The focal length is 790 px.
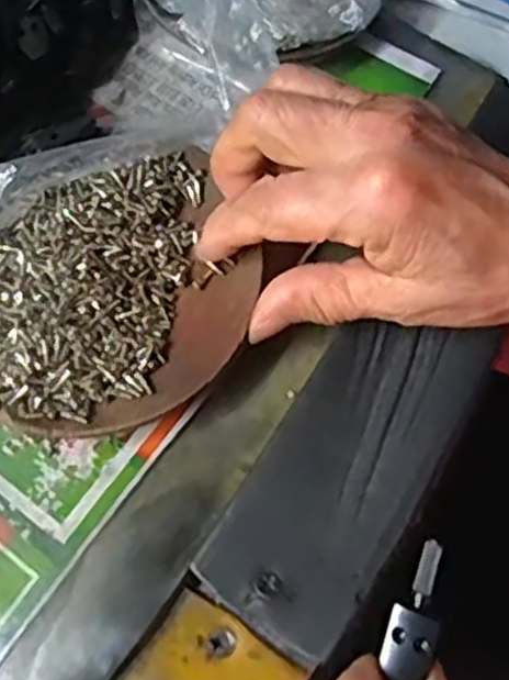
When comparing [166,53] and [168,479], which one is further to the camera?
[166,53]

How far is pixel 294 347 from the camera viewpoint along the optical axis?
0.294m

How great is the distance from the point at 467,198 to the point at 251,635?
0.482 feet

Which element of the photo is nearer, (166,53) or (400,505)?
(400,505)

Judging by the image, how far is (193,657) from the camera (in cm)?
26.2

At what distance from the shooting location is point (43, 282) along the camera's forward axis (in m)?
0.275

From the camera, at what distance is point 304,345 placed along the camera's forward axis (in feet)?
0.963

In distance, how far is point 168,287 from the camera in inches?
11.44

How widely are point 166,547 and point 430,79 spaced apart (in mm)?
216

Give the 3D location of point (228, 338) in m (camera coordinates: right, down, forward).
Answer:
(-0.009, -0.002, 0.280)

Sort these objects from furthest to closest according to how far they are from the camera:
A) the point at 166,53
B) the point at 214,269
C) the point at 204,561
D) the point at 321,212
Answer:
the point at 166,53
the point at 214,269
the point at 204,561
the point at 321,212

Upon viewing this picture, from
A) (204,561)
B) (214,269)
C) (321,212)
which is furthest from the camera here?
(214,269)

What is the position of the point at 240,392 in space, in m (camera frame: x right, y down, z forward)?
(-0.004, 0.017, 0.290)

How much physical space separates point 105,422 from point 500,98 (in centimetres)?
20.7

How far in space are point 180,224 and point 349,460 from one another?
10.4 cm

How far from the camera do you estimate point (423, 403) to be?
0.279m

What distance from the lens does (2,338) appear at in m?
0.275

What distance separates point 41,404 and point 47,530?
0.038 metres

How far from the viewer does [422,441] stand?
0.899ft

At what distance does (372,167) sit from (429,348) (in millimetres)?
84

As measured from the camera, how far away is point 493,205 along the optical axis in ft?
0.776

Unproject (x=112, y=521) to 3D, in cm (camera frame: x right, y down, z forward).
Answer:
(-4.4, 5.4, 26.9)

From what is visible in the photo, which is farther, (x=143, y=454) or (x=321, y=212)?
(x=143, y=454)
